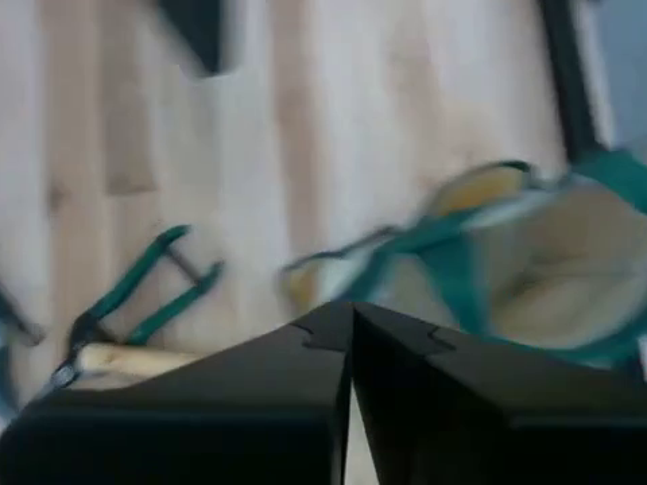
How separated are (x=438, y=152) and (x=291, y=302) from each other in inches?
6.41

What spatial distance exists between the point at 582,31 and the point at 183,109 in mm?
325

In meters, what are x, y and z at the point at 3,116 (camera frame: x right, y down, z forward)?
(-0.238, -0.094, 0.315)

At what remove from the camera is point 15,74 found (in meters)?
0.32

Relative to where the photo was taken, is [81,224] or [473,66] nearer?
[81,224]

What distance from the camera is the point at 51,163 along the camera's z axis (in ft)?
1.03

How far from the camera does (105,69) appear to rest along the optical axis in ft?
1.07

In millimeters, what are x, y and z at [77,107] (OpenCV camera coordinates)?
(-185, -102, 322)

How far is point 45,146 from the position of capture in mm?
316

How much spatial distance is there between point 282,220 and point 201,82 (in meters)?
0.12

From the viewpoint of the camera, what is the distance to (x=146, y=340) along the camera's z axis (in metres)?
0.30

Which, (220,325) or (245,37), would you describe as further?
(245,37)

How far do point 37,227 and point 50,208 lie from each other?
1.6 cm

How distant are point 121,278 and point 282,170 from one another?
0.14 metres

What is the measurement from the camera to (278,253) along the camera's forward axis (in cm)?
32.5

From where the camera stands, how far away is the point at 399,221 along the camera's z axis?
1.108 ft

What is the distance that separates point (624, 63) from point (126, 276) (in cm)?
45.0

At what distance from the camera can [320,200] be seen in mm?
333

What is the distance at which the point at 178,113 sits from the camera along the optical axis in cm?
32.9

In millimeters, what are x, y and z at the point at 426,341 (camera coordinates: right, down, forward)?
(17, 17, 74)

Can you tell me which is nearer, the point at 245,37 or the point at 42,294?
the point at 42,294
